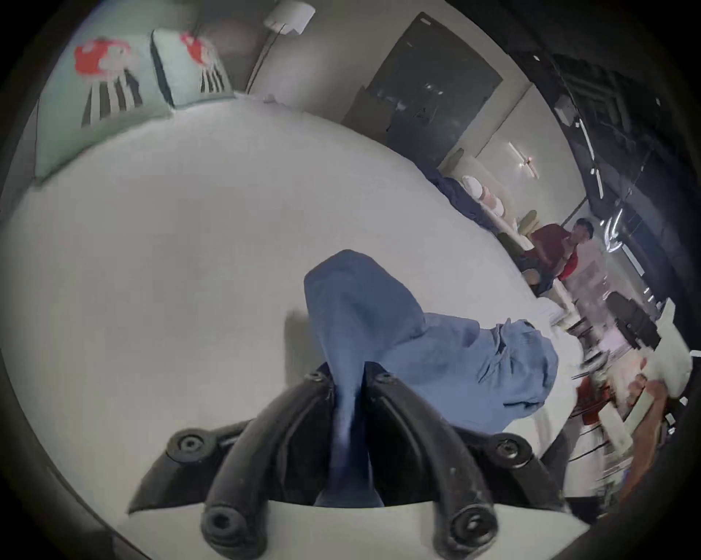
Camera distance of the point at (506, 213), in millimetres? Number only.
Answer:
2594
I'm wondering how far the point at (261, 119) is from the point at (363, 207). Measure in millimetres. Number only.
Answer:
496
How far does the camera sit from the point at (233, 191), in millimetres? Number only.
Answer:
219
What's the z-distance of the point at (273, 212) from the camera, in millimetres? Number only.
Answer:
227
Report the depth value at the point at (261, 119). Measure in millimetres. Number only.
Answer:
476
Is the point at (363, 207) more remote from the camera than the point at (177, 216)?
Answer:
Yes
does the point at (514, 197) sit further than 6000 mm away from the lens
Answer:
No
Give me the direct distance from the point at (177, 216) to the point at (506, 213). Measure in millimetres. Number only.
Answer:
3741
